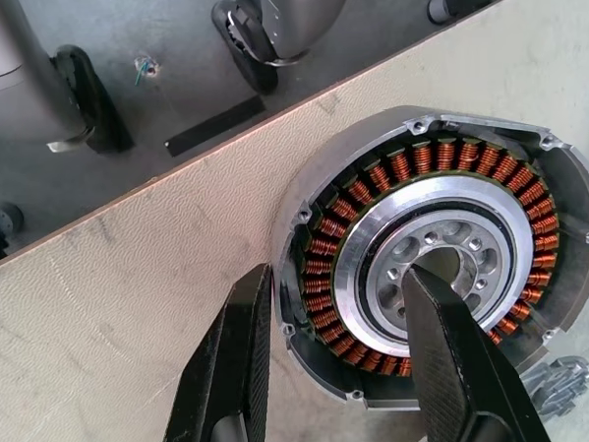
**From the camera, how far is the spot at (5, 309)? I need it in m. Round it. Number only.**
0.11

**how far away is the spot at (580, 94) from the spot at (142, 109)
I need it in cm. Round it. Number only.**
73

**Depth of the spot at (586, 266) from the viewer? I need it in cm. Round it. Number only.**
11

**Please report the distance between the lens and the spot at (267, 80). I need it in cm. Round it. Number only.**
76

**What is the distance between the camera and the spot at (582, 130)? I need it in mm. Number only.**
160

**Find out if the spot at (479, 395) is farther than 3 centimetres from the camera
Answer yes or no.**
Yes.

